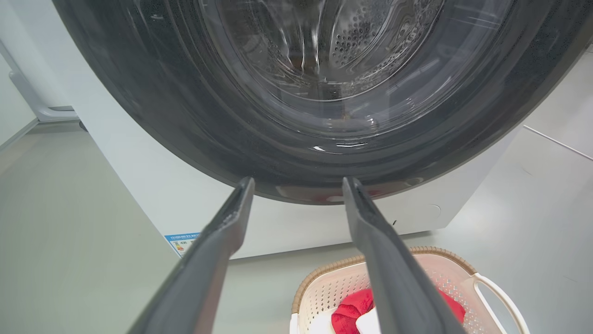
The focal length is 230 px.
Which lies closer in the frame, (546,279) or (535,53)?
(535,53)

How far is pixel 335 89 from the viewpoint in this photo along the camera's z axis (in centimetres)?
28.3

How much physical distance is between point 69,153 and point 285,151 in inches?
33.36

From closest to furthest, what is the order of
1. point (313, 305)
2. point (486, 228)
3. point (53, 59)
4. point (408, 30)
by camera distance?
point (53, 59)
point (408, 30)
point (313, 305)
point (486, 228)

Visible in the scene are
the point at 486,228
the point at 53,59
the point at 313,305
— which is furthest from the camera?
the point at 486,228

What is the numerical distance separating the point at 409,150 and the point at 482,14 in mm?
164

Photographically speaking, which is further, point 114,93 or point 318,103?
point 318,103

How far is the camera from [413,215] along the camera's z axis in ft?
1.503

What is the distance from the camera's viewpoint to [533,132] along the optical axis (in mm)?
948

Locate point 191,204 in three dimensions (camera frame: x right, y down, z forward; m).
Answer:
(-0.160, 0.043, 0.336)

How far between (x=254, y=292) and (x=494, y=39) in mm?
530

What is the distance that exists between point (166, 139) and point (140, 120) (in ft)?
0.095

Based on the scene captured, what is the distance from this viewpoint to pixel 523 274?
0.500 meters

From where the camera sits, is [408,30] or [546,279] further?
[546,279]

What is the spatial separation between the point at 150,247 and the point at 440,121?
1.977 ft

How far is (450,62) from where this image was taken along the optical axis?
0.868 feet

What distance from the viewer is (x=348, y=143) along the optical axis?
0.293 meters

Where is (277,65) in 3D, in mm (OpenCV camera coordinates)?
(-23, -125, 252)

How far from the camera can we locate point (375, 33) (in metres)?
0.255

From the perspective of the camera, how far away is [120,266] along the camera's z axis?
1.523 feet

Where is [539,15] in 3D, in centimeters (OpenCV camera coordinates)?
(24.1, -16.1, 20.6)

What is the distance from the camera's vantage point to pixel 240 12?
20.8cm

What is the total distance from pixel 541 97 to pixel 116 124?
1.608 ft
